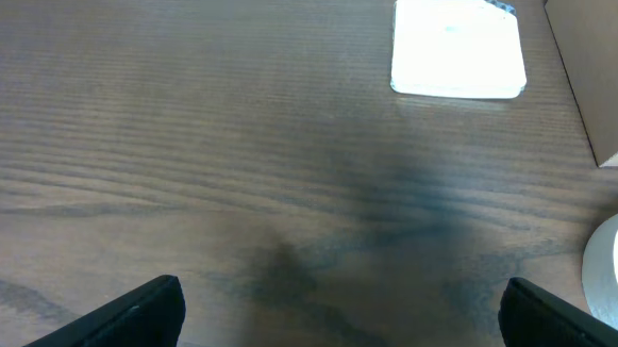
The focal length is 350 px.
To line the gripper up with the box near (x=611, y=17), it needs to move 15 cm to the right.
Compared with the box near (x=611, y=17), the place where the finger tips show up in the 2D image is lower.
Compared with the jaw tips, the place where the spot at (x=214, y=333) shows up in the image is lower.
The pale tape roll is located 13 cm from the end effector's fingertips.
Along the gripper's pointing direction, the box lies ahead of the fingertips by 13 cm.
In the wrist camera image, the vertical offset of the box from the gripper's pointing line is 7 cm up.
